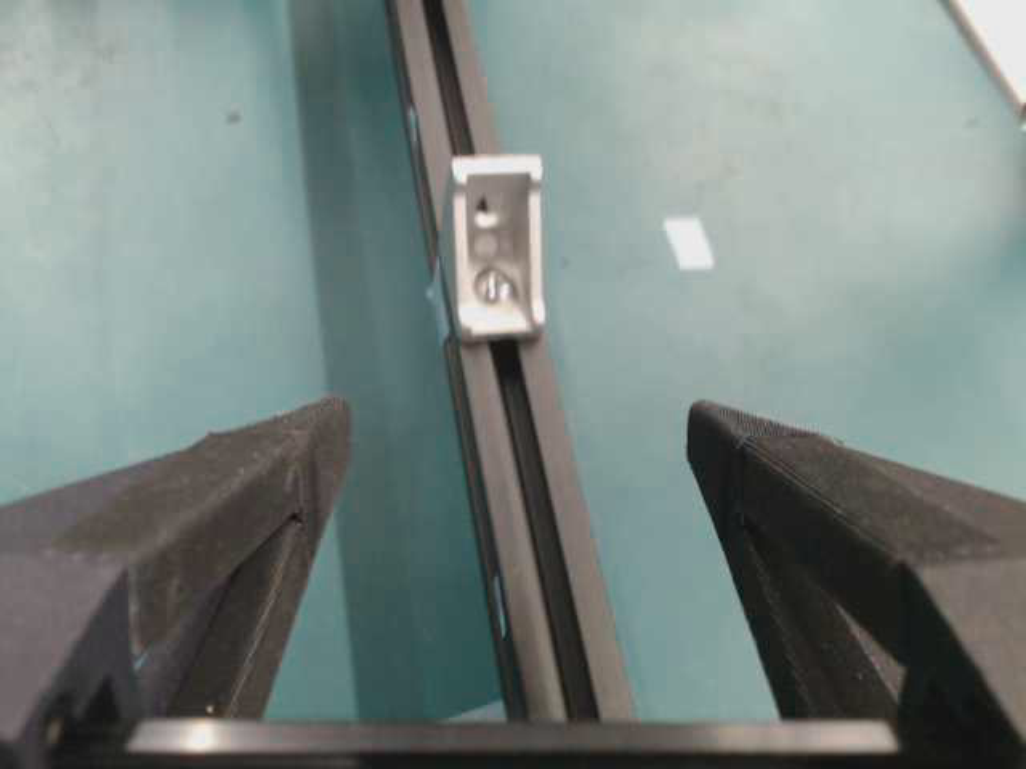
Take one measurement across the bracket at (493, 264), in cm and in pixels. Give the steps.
True size ≈ 3.8 cm
Edge pixels: (491, 154), (495, 340)
Size in the image = √((495 - 491)² + (340 - 154)²) = 186 px
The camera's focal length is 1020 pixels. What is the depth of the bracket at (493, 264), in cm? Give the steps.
Depth = focal length · true size / size in the image = 1020 · 3.8 / 186 = 20.8 cm
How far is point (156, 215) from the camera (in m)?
0.268
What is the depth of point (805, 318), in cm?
27.9
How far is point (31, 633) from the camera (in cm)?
9.0
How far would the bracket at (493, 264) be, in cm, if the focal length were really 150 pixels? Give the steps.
Depth = focal length · true size / size in the image = 150 · 3.8 / 186 = 3.1 cm
